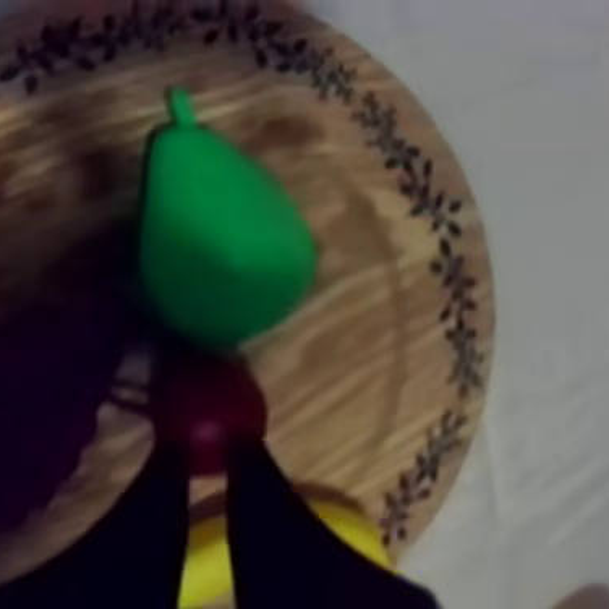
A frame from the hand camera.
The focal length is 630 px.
### What's the depth of the pear at (229, 250) in this frame? Use cm. Round it. Say it as you would aloud.
twenty-one centimetres

### need width of the pear at (229, 250)
Use cm. Round it. Say it as you would aloud.
seven centimetres

